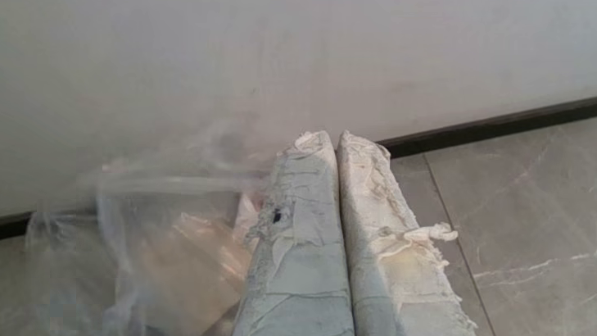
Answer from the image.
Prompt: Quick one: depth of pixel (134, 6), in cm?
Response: 51.9 centimeters from the camera.

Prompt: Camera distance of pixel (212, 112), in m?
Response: About 0.681 meters.

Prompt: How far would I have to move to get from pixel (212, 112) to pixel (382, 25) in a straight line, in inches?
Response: Roughly 9.2 inches.

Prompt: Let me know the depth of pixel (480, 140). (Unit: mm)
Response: It's roughly 877 millimeters from the lens.

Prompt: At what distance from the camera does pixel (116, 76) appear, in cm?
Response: It's roughly 59.0 centimeters from the lens.

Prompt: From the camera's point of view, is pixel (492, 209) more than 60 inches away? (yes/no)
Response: No

